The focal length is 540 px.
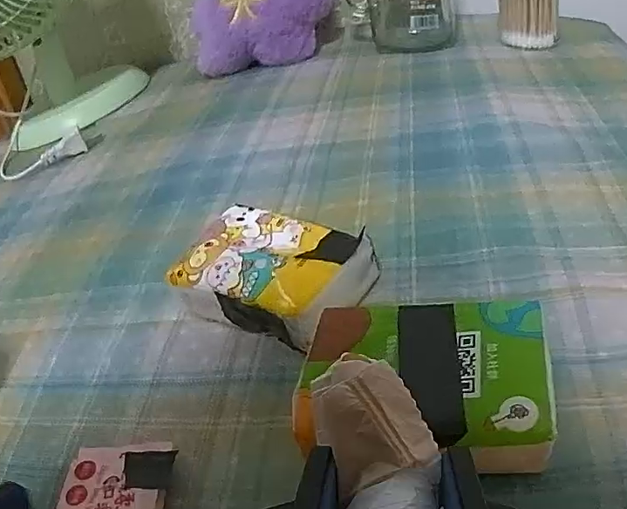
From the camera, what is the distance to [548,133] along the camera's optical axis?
295 millimetres

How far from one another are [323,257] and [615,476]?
12.6 cm

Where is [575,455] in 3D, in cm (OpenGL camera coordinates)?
(7.7, -5.9, -13.8)

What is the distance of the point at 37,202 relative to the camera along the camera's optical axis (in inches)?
15.00

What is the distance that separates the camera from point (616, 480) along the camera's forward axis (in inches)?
5.01

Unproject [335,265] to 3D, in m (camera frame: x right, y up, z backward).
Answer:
(0.008, -0.004, -0.195)

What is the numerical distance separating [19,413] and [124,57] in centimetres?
53.4

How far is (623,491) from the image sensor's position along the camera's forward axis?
0.407ft

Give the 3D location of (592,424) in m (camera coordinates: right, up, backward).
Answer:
(0.086, -0.051, -0.144)

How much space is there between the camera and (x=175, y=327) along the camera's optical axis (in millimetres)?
225

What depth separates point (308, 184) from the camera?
297mm

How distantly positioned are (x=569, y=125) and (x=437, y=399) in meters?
0.236

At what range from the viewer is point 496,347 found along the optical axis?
0.480 feet

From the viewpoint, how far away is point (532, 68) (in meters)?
0.387

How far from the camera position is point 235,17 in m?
0.471

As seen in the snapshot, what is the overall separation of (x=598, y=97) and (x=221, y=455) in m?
0.334

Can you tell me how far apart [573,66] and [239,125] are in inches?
10.55

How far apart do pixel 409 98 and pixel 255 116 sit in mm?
114

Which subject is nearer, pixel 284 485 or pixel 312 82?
pixel 284 485

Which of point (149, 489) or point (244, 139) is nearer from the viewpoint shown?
point (149, 489)

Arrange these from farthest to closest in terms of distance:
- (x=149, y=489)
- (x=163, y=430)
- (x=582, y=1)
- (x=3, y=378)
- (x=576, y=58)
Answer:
(x=582, y=1), (x=576, y=58), (x=3, y=378), (x=163, y=430), (x=149, y=489)

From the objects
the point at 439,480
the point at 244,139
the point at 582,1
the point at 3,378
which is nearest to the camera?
the point at 439,480

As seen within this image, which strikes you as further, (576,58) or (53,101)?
(53,101)
